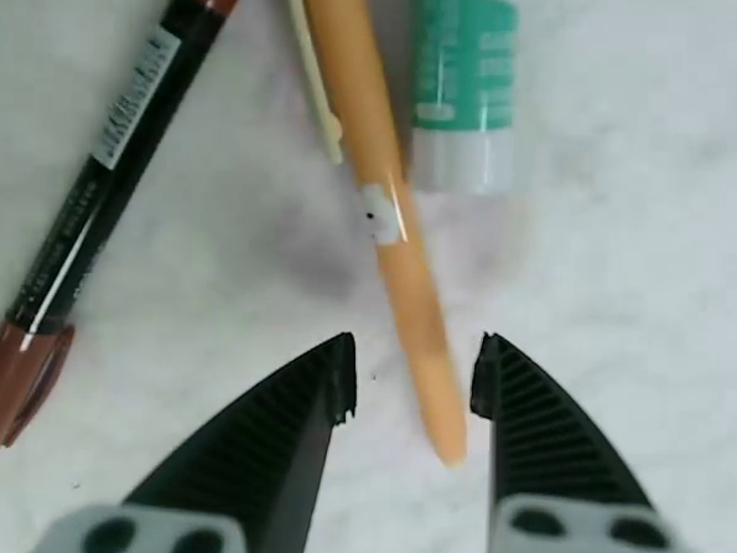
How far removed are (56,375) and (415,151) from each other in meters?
0.102

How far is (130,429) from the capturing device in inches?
5.96

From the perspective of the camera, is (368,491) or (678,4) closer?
(678,4)

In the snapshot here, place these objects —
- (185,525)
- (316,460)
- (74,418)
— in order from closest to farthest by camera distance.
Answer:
(185,525) < (316,460) < (74,418)

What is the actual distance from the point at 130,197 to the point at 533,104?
0.094 m

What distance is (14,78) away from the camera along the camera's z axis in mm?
116

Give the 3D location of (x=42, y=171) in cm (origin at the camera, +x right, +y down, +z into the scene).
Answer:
(-7.1, -2.3, 12.4)

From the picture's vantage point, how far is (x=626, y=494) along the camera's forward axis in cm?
8.7

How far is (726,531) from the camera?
19.3 centimetres

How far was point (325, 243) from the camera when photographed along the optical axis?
0.454 feet

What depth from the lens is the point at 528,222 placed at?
14.2 centimetres

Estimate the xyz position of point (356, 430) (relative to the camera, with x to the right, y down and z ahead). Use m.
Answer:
(-0.004, 0.044, 0.160)

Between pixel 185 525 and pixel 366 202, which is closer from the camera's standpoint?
pixel 185 525

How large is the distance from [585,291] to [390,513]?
0.089 meters

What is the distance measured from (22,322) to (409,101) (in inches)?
3.96

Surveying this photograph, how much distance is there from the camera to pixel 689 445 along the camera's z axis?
0.176m

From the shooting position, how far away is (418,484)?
170 mm

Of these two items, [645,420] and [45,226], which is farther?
[645,420]

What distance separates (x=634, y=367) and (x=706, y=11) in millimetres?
95

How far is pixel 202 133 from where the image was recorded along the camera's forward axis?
12.5 centimetres

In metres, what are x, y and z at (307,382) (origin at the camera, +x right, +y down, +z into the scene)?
(-0.012, 0.021, 0.113)

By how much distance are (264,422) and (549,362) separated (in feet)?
0.298

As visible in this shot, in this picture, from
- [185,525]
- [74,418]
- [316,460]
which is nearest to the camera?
[185,525]
